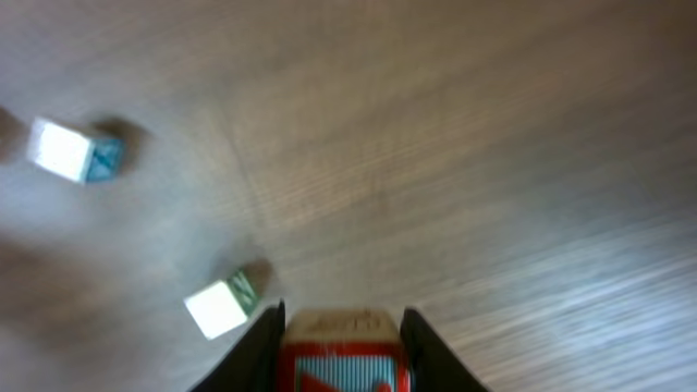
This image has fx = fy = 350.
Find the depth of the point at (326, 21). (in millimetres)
227 mm.
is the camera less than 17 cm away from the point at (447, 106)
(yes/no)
No.
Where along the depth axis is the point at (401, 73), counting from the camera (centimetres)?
22.9 cm.
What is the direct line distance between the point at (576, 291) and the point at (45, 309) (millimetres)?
390 mm.
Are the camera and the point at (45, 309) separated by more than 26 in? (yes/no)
No.
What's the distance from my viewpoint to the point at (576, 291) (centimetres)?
24.2 cm.
